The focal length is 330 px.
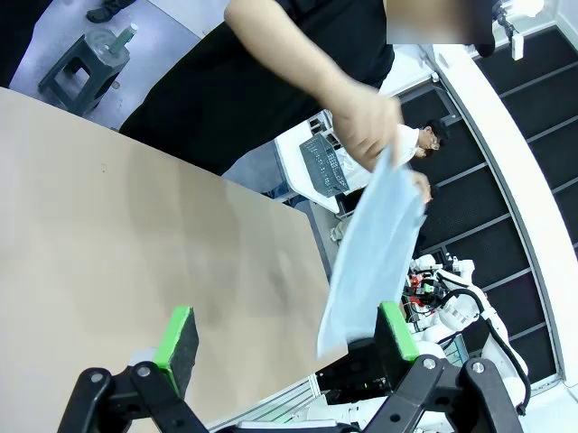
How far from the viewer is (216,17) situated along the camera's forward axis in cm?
308.6

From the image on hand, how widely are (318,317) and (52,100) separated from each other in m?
1.616

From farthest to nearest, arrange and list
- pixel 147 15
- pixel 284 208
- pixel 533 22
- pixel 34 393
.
1. pixel 533 22
2. pixel 147 15
3. pixel 284 208
4. pixel 34 393

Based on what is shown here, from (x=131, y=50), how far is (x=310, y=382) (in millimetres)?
2413

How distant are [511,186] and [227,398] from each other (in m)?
3.870

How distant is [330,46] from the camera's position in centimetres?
62.7

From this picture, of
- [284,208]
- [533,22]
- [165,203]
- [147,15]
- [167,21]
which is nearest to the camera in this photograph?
[165,203]

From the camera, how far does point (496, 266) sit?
3.287m

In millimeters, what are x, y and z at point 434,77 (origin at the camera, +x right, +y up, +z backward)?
(1970, 1938, -3803)

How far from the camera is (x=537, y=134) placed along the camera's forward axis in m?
3.105

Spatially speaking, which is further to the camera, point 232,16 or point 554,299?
point 554,299

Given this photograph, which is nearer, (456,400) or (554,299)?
(456,400)

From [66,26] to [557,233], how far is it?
16.057 ft

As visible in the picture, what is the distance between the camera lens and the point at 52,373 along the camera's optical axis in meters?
0.321

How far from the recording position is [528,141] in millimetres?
3168

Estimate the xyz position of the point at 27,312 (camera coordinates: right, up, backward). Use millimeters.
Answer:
(-346, -121, -325)

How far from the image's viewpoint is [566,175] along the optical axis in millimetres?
2884

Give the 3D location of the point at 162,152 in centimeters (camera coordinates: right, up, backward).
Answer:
(-28.9, 16.0, -70.5)

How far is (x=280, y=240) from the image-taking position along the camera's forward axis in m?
1.051

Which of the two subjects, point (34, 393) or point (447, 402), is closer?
point (447, 402)

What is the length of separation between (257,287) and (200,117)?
445mm

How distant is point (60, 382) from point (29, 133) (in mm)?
390

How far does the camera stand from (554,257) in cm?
283.2
